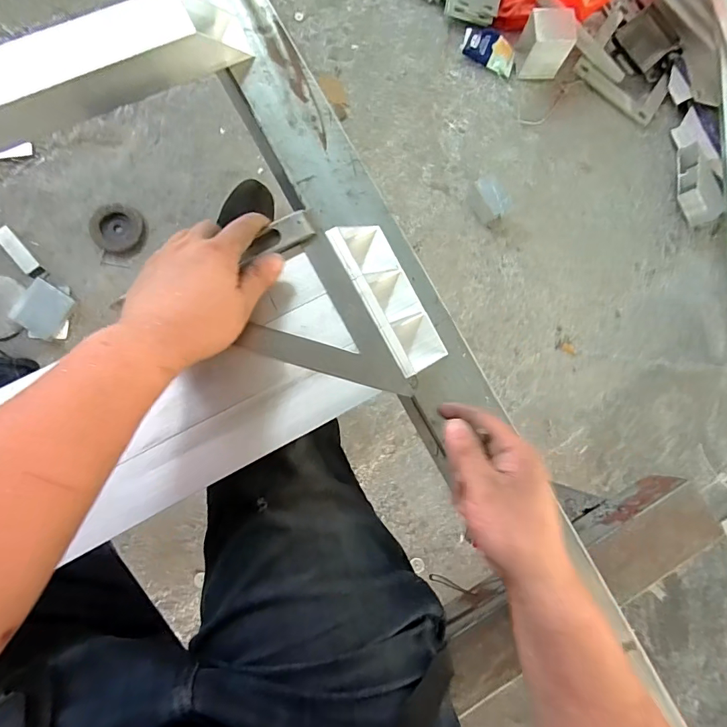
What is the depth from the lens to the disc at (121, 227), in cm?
82.2
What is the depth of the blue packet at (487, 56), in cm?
92.4
